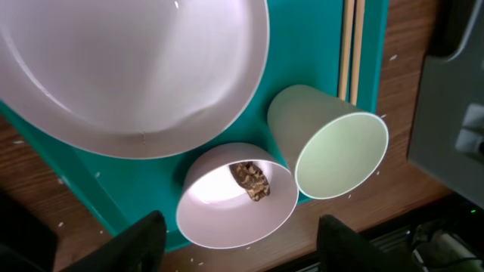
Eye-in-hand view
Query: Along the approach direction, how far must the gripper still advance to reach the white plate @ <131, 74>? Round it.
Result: 5 in
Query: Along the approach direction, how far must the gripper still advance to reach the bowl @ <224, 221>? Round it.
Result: 5 in
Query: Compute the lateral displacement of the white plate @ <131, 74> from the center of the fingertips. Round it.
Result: 3 in left
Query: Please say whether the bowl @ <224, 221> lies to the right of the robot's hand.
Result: nope
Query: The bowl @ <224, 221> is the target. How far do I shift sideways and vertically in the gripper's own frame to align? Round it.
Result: 1 in left, 5 in down
